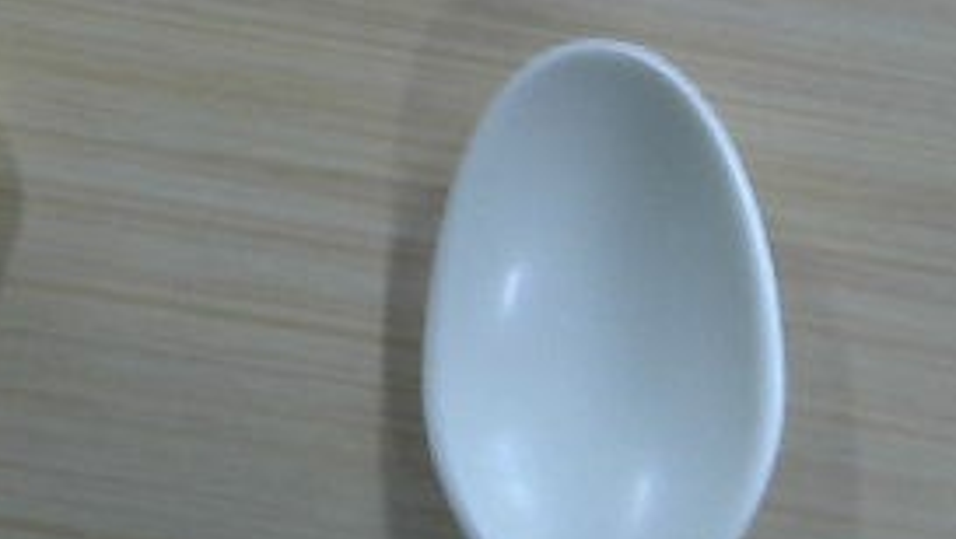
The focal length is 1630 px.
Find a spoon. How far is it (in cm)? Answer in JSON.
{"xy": [604, 376], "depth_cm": 15.6}
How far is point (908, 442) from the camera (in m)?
0.17
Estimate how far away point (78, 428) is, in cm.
16.1
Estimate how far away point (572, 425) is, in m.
0.15
